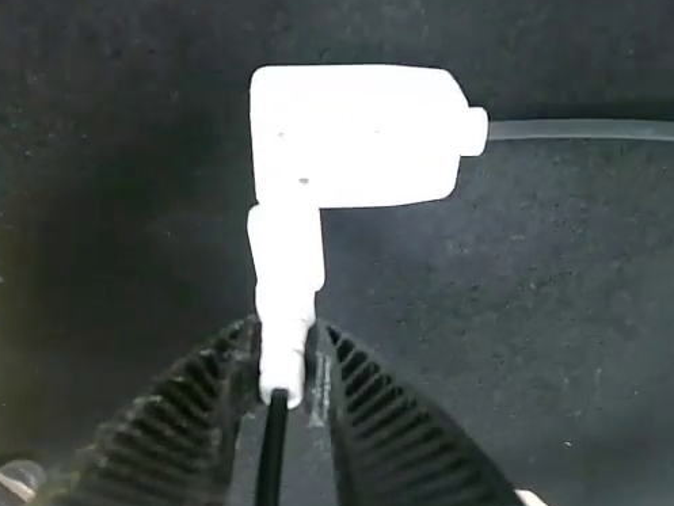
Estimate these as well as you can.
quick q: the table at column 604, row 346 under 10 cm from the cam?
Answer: no
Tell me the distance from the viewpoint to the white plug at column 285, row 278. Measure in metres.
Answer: Its depth is about 0.130 m.
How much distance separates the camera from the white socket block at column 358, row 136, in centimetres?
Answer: The camera is 13.5 cm from the white socket block at column 358, row 136.
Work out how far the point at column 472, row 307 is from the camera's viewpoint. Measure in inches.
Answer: About 7.6 in from the camera.
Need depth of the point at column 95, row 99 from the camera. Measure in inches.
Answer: Roughly 5.9 in.
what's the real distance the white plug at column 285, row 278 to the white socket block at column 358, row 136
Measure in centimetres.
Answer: Approximately 3.5 cm.
